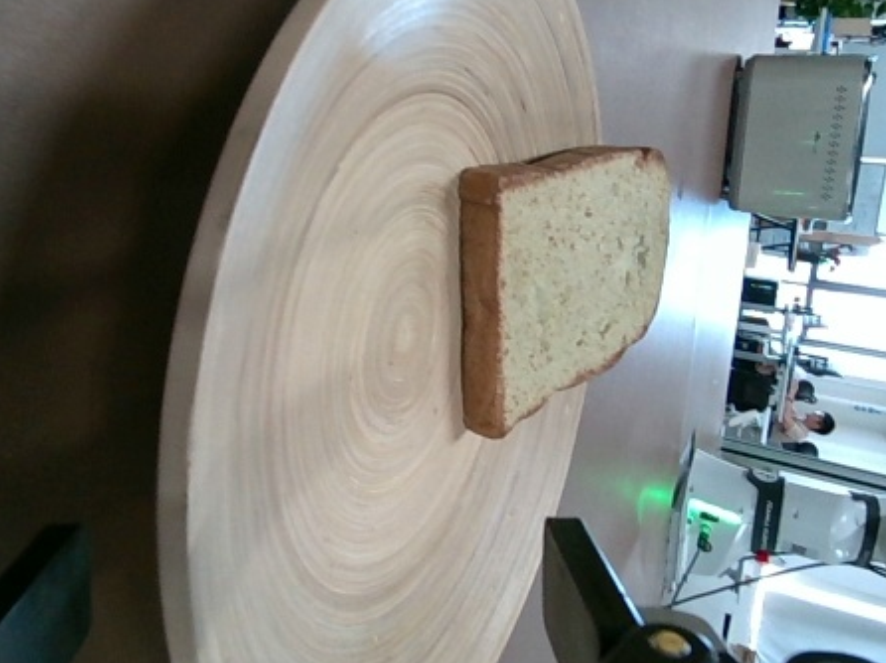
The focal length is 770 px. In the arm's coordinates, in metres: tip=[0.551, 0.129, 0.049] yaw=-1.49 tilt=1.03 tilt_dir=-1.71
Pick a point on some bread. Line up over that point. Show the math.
Bread: at (563, 235)
Spot straight below the gripper: (219, 497)
Error right in the picture ≈ 0.208 m
Error up in the picture ≈ 0.015 m
Picture right, in the arm's axes = (cos(yaw), sin(yaw)) = (cos(-1.49), sin(-1.49)) = (0.081, -0.997)
Picture up, in the arm's axes = (-sin(yaw), cos(yaw)) = (0.997, 0.081)
Move = error right * picture right + error up * picture up = 0.208 * (0.081, -0.997) + 0.015 * (0.997, 0.081) = (0.032, -0.206) m
Goal = tip + move = (0.551, 0.129) + (0.032, -0.206) = (0.583, -0.077) m
Distance to move = sqrt(0.032^2 + (-0.206)^2) = 0.208 m
Lined up before the move (within 0.02 m)? 0.208 >= 0.02, so no
